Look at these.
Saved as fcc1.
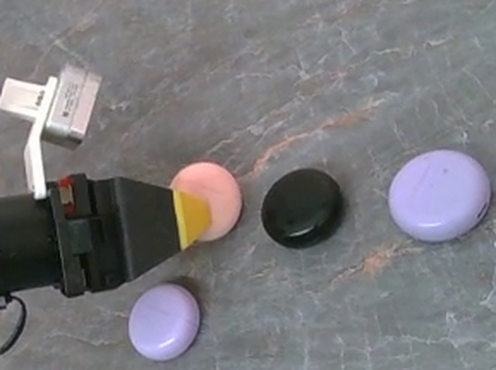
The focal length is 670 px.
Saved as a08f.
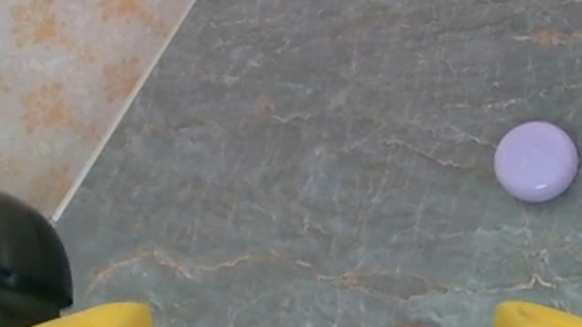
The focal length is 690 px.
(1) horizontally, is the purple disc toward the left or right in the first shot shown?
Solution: left
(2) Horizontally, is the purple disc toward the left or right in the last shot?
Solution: right
